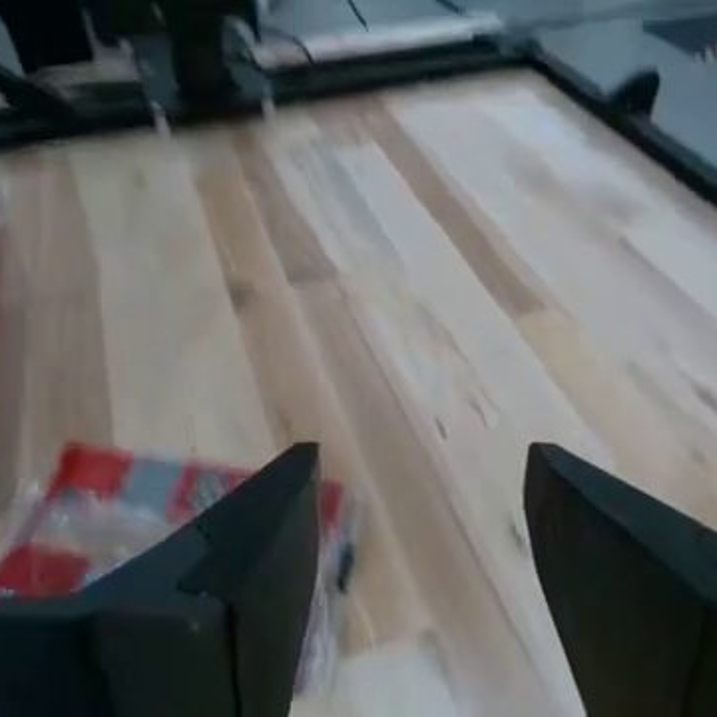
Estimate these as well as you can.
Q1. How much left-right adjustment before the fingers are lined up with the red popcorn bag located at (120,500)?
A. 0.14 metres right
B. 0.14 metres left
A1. B. 0.14 metres left

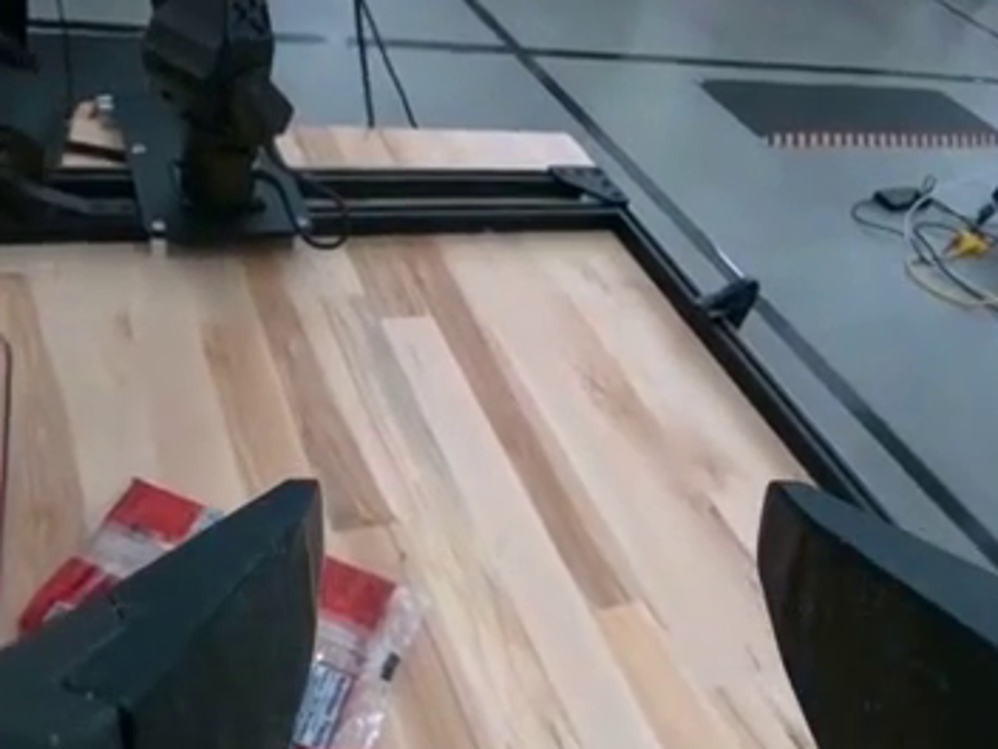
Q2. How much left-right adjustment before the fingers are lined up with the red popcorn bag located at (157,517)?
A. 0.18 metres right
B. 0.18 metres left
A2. B. 0.18 metres left

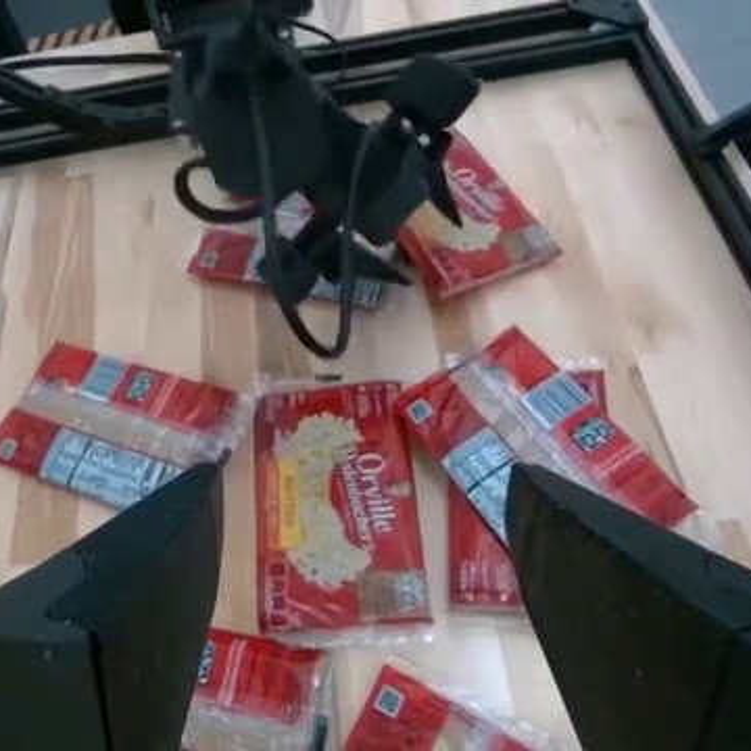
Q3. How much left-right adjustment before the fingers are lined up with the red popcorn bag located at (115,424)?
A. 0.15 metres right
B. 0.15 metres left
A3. B. 0.15 metres left

